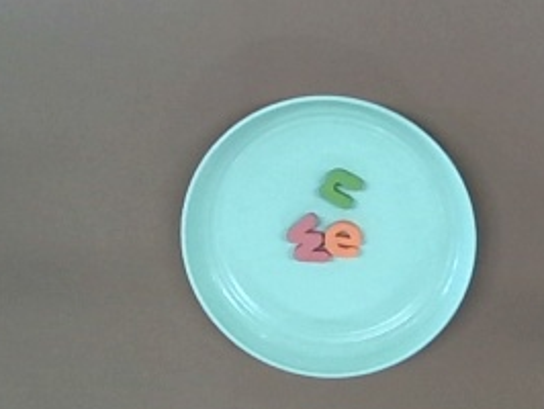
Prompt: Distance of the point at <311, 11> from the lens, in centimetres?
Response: 51.8 centimetres

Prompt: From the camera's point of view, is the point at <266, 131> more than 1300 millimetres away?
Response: No

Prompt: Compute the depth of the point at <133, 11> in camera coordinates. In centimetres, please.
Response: 53.8 centimetres

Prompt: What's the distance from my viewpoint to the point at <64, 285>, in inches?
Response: 23.7 inches

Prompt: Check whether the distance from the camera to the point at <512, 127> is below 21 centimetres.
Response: No

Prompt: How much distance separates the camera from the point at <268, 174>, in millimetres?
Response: 546 millimetres

